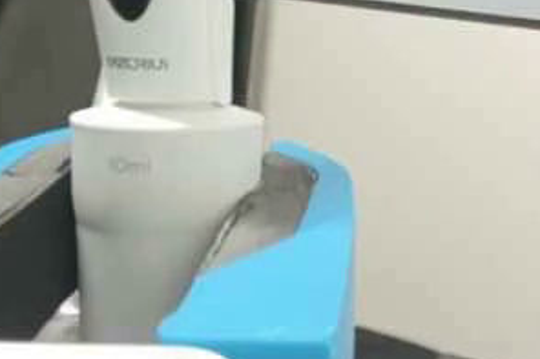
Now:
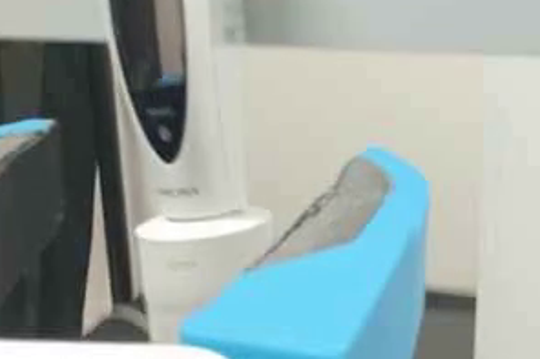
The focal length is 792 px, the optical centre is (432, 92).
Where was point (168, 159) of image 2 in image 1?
moved
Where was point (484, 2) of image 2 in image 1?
out of view
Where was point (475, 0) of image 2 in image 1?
out of view
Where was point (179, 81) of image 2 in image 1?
moved
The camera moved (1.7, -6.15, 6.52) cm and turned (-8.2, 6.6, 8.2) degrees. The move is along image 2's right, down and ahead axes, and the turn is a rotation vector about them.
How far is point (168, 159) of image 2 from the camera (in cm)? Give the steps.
In image 1: it moved, so can't triangulate
Depth: about 22.1 cm
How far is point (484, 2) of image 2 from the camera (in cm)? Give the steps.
In image 1: out of view, so can't triangulate
Depth: about 22.7 cm
